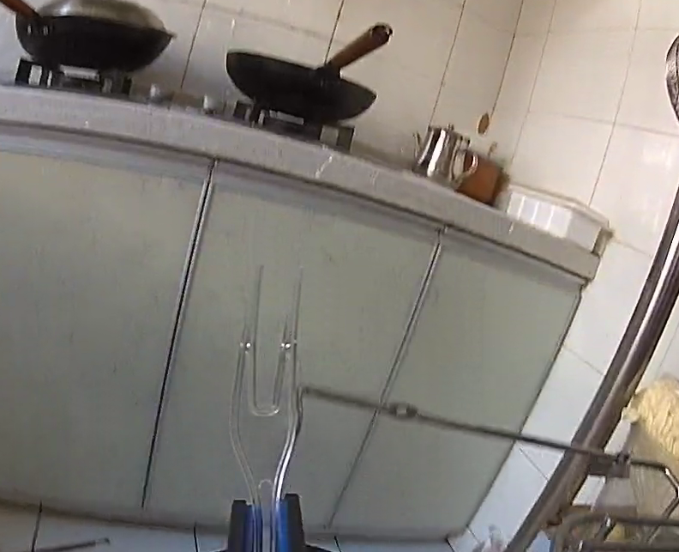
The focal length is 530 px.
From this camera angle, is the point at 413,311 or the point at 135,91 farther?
the point at 135,91

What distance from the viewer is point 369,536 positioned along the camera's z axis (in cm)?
107.7

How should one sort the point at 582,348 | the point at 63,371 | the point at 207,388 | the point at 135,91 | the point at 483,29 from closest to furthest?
the point at 63,371 → the point at 207,388 → the point at 582,348 → the point at 135,91 → the point at 483,29

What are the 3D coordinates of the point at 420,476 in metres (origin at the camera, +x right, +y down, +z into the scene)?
(0.180, 0.413, 1.053)

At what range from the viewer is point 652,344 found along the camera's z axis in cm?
46.3

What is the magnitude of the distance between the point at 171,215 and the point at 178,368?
0.252 metres

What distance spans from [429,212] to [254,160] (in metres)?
0.298

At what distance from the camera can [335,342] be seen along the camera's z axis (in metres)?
0.891

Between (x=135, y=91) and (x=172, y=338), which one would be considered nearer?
(x=172, y=338)

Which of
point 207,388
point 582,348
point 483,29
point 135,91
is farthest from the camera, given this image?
point 483,29

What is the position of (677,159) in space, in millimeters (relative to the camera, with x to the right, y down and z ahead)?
(658, -256, 860)

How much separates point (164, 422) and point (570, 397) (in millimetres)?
801

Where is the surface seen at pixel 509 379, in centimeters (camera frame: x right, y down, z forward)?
(35.6, 20.1, 104.0)

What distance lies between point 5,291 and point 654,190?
45.84 inches

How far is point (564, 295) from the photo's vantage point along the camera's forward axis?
101.7 centimetres

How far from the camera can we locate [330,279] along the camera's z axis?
85.4 centimetres

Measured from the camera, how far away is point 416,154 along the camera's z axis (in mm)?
1401

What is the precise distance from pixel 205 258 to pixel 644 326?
23.62 inches

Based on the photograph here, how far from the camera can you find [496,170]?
123.8 centimetres

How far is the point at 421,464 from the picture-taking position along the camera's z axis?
1042 mm

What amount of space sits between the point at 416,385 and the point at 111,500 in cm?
61.7

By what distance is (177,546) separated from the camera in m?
0.901

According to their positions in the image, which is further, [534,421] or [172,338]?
[534,421]
